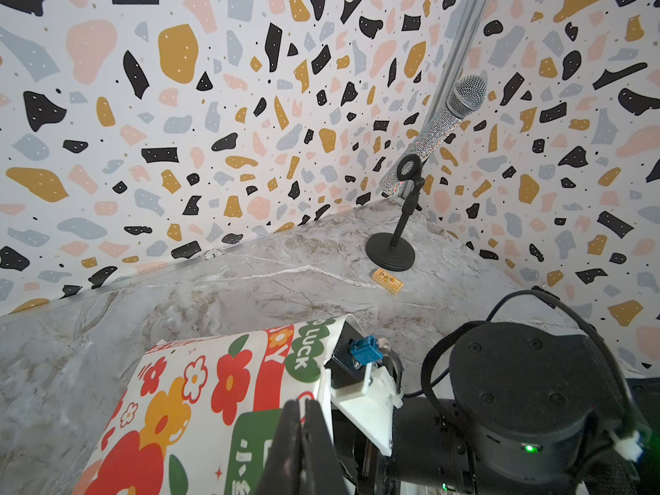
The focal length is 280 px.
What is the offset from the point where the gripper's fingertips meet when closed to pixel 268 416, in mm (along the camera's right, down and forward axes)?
(-26, 34, 60)

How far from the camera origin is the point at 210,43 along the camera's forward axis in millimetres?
397

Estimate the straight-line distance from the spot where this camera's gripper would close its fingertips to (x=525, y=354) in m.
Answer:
0.120

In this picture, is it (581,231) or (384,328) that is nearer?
(384,328)

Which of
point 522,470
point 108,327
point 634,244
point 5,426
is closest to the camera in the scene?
point 522,470

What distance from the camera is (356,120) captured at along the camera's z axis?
648 mm

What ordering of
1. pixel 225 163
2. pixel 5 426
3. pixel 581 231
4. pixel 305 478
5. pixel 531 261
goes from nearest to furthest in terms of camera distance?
pixel 305 478
pixel 5 426
pixel 225 163
pixel 581 231
pixel 531 261

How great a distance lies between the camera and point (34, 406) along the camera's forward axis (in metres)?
0.315

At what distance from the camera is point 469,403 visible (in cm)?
13.7

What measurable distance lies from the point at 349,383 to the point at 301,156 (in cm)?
51.8

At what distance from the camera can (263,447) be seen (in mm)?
141

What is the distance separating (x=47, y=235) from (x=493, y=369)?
22.49 inches

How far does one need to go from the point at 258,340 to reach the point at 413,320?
16.05 inches

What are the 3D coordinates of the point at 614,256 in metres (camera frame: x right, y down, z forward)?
(0.559, 0.018, 0.601)

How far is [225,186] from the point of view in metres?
0.532

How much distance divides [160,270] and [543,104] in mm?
843

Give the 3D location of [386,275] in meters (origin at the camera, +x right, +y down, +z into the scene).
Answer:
(0.116, 0.058, 0.592)

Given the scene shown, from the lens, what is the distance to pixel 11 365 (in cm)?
34.2

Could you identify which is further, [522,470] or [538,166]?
[538,166]

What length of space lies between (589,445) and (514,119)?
0.707m

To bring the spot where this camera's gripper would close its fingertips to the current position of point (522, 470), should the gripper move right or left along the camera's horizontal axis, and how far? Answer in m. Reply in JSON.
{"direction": "right", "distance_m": 0.100}

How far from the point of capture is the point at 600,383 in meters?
0.129

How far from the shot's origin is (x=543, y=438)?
4.79 inches

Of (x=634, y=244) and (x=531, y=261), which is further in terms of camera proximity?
(x=531, y=261)

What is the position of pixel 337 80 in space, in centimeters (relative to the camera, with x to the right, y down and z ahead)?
(1.1, -30.3, 55.9)

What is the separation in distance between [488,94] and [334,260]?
0.512 m

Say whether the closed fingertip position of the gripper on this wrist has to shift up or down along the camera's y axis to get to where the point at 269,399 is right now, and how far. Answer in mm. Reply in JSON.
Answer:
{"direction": "down", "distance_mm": 29}
